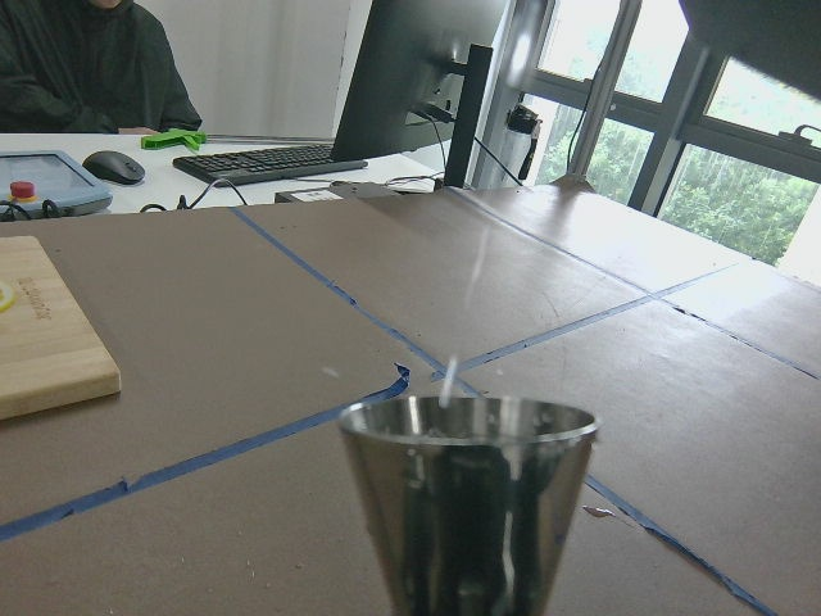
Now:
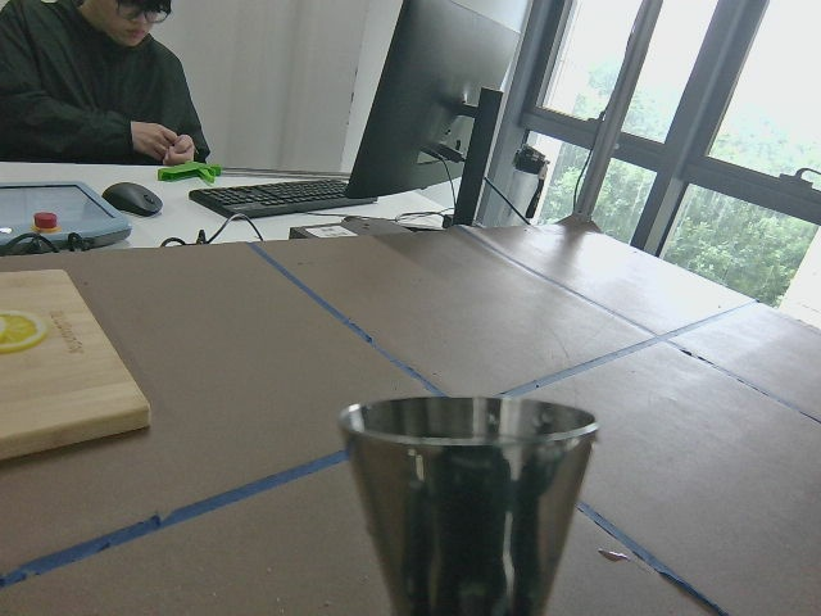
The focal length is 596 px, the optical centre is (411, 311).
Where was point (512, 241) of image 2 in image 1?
[503, 203]
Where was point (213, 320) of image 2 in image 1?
[190, 285]
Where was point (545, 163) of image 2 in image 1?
[538, 122]
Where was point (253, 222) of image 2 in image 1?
[237, 188]
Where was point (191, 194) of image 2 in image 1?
[175, 162]
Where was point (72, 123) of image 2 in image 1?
[51, 92]
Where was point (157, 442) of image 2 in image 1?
[126, 407]
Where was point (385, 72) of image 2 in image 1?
[366, 27]
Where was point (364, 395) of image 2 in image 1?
[347, 359]
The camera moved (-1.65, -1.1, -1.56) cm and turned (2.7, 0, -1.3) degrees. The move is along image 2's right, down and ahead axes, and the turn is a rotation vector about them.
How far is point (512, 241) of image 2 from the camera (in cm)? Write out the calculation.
In image 1: (503, 203)
Lens distortion: small
Corrected for the turn = (503, 203) rotated by (-2.7, 0, 1.3) degrees = (504, 234)
Shift in x = 504 - 512 = -8 px, too small to triangulate
Depth by eye ≈ 106.1 cm
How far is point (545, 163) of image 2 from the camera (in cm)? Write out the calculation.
In image 1: (538, 122)
Lens distortion: small
Corrected for the turn = (538, 122) rotated by (-2.7, 0, 1.3) degrees = (540, 155)
Shift in y = 155 - 163 = -8 px, too small to triangulate
Depth by eye ≈ 125.1 cm
